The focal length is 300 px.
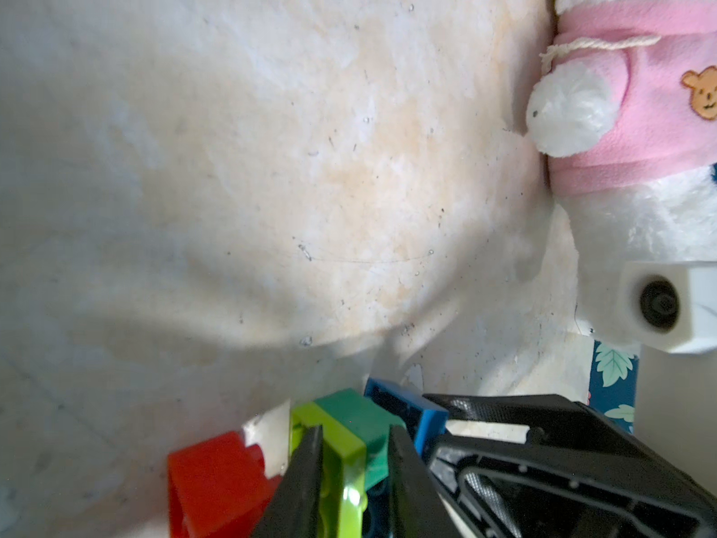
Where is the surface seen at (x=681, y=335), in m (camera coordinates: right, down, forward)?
(0.105, 0.020, 0.097)

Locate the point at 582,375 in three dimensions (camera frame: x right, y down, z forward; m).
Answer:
(0.339, 0.152, 0.451)

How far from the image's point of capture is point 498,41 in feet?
0.591

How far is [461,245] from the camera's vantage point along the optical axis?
17.6 centimetres

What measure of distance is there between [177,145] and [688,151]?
0.967ft

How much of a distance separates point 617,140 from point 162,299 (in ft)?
0.874

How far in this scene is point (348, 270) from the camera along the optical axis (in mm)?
121

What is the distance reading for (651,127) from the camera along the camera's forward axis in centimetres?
19.1

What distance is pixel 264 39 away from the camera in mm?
89

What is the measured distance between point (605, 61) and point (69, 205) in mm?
260

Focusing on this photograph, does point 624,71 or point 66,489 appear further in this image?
point 624,71

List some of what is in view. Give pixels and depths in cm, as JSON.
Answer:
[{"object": "lime brick", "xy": [339, 446], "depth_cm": 9.1}]

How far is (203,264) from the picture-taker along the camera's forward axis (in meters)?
0.086

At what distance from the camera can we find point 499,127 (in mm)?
191

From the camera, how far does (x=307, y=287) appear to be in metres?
0.109

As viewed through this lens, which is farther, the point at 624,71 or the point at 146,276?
the point at 624,71

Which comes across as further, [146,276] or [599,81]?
[599,81]

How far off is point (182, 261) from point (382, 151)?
8.5 centimetres
